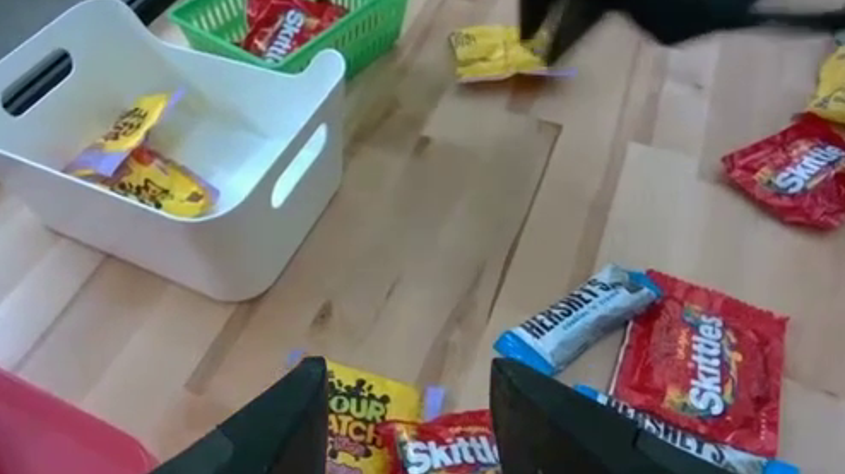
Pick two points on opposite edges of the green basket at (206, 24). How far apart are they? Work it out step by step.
Physical size ≈ 16.2 cm
Edges: (178, 24), (401, 24)
Size in pixels = 401 - 178 = 223 px
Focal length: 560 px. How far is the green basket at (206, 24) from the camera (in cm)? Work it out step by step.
Distance = focal length * physical size / size in pixels = 560 * 16.2 / 223 = 40.7 cm
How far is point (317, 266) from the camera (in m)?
0.324
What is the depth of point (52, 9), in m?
2.259
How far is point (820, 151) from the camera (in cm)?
32.9
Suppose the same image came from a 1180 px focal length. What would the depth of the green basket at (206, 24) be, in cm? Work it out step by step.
Distance = focal length * physical size / size in pixels = 1180 * 16.2 / 223 = 85.7 cm
